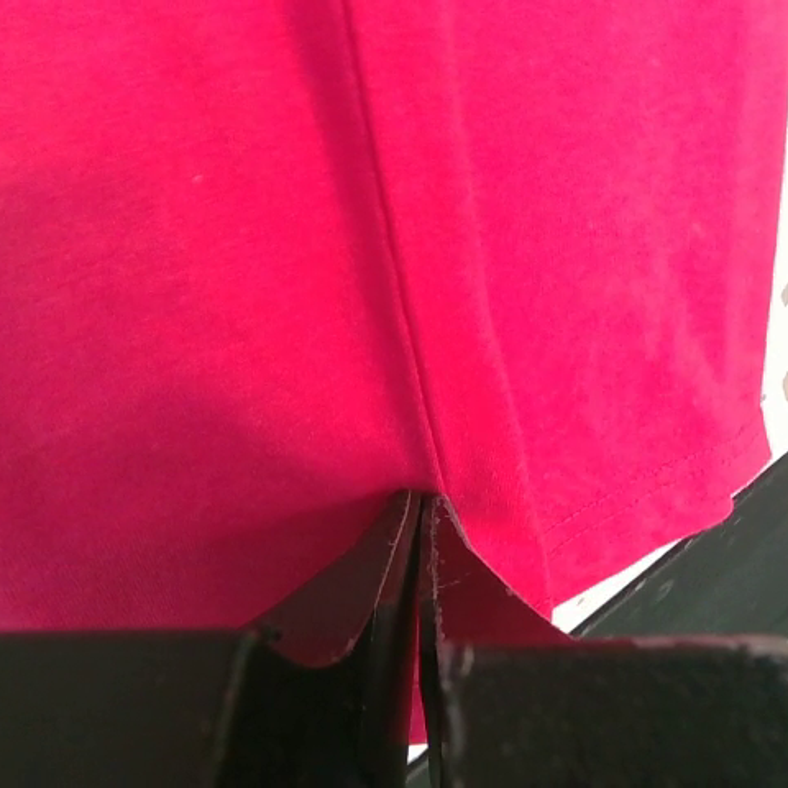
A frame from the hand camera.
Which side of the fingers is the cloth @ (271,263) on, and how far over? Measured left/right from the fingertips, the cloth @ (271,263) sits 1.0 inches to the left.
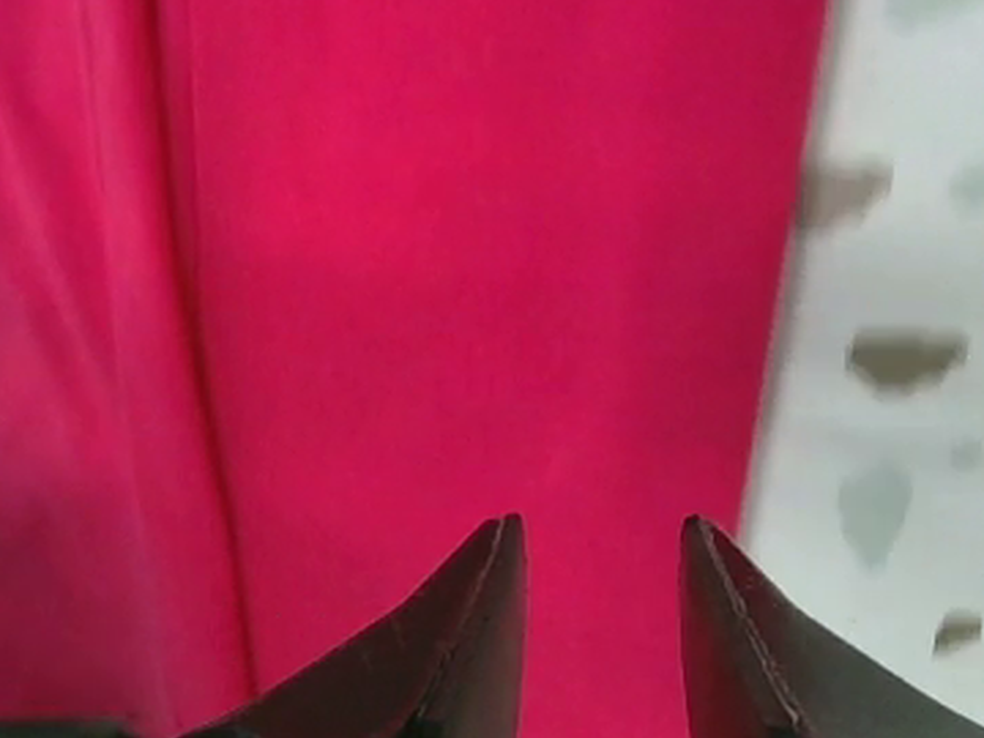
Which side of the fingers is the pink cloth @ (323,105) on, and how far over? Measured left/right from the fingertips, the pink cloth @ (323,105) sits 2.0 inches to the left.
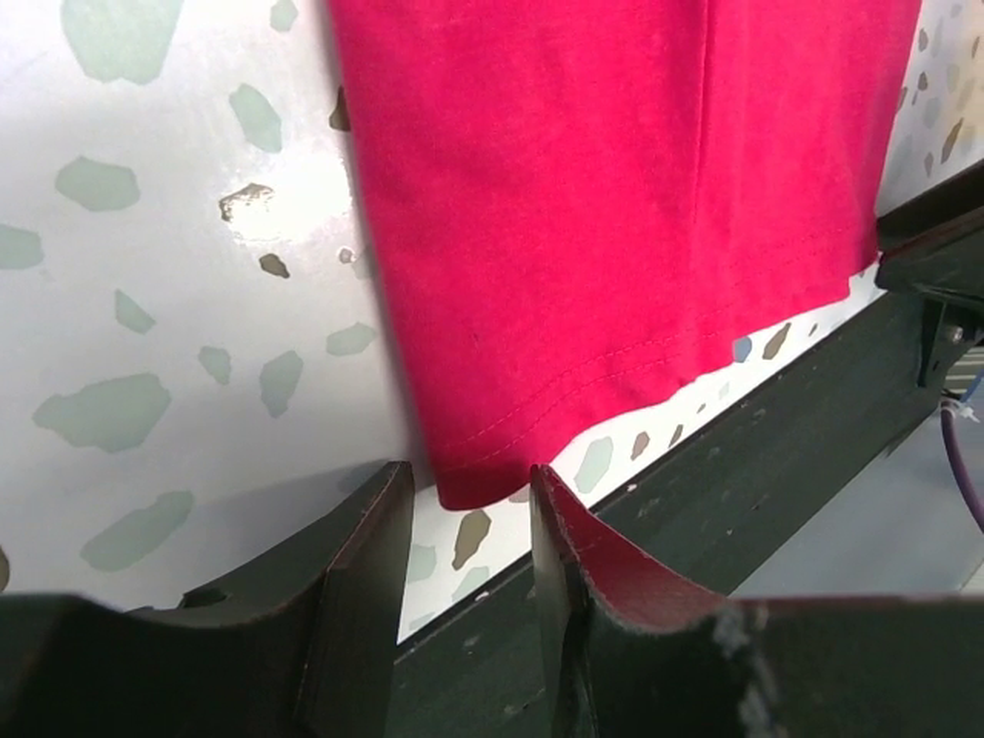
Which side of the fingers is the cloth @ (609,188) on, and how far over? Measured left/right from the fingertips, the cloth @ (609,188) sits 1.4 inches to the right.
